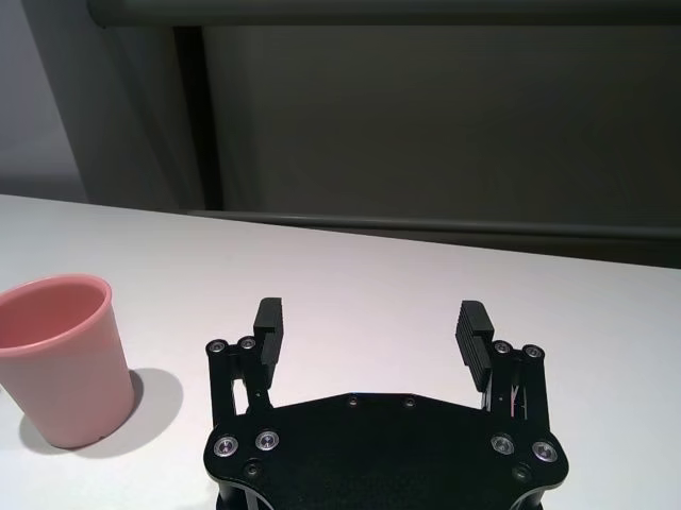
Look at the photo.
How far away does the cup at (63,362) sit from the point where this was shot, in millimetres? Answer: 211 millimetres.
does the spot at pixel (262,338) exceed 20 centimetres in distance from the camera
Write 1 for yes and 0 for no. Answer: 0
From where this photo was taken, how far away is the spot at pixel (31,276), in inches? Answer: 15.8 inches.
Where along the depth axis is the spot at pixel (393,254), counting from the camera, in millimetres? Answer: 438 millimetres.
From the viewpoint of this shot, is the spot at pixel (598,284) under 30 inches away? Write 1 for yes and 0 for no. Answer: 1
